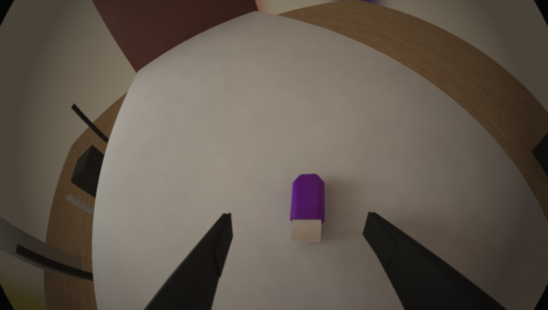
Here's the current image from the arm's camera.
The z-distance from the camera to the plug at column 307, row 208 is 0.11 meters.
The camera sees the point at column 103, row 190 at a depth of 0.20 meters.
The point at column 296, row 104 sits 0.19 meters from the camera.
